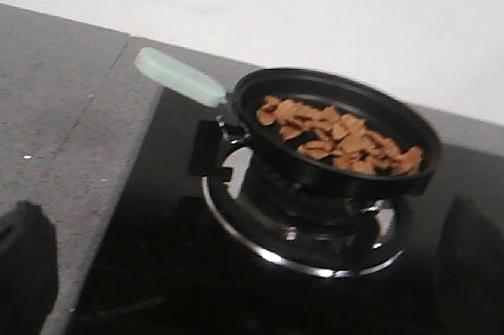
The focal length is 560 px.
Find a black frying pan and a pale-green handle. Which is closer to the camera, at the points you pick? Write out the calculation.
Black frying pan: pixel (386, 116), depth ≈ 49.9 cm
Pale-green handle: pixel (169, 71), depth ≈ 35.8 cm
Compare the depths: 35.8 < 49.9
Closer: pale-green handle
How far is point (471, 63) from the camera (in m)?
0.71
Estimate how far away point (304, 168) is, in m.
0.36
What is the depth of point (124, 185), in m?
0.44
